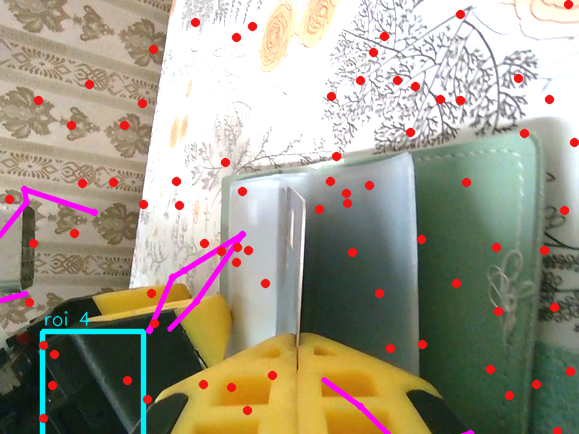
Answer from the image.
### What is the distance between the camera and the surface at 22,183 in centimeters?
49.3

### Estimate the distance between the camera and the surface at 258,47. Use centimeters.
20.7

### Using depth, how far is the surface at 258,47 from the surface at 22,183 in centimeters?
46.4

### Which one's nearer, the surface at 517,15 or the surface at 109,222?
surface at 517,15

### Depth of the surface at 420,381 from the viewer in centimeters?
6.6

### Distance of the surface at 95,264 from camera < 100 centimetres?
Yes.

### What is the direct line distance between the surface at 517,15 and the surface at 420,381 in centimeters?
8.3

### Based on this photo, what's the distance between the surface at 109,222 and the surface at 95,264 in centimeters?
7.1

